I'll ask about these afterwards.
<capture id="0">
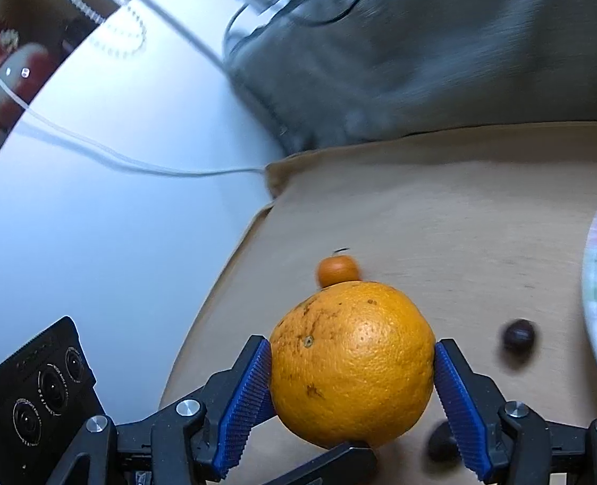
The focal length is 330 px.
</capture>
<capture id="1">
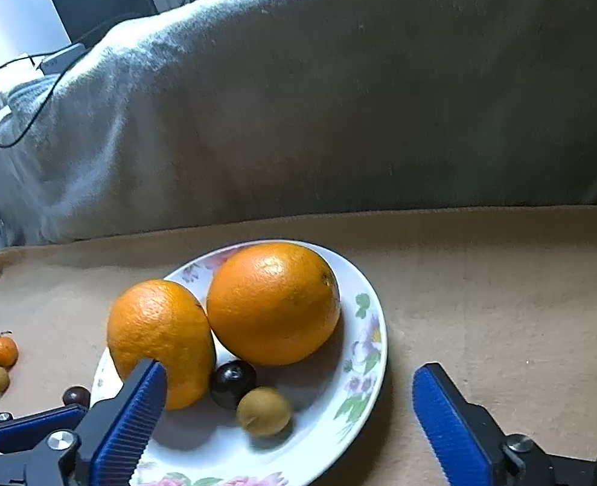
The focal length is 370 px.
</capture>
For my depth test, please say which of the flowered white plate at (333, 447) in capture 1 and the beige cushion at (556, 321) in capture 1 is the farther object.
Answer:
the beige cushion
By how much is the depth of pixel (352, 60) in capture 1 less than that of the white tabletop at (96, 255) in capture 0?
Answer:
16.7 cm
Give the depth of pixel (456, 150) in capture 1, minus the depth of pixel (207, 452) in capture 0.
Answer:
15.0 cm
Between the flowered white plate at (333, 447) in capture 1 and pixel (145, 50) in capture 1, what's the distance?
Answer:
approximately 26.5 cm
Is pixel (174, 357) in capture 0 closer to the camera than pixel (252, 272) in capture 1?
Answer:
no
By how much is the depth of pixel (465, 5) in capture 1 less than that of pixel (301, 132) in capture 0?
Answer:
28.3 cm
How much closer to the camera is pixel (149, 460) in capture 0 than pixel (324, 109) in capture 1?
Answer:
15.8 cm
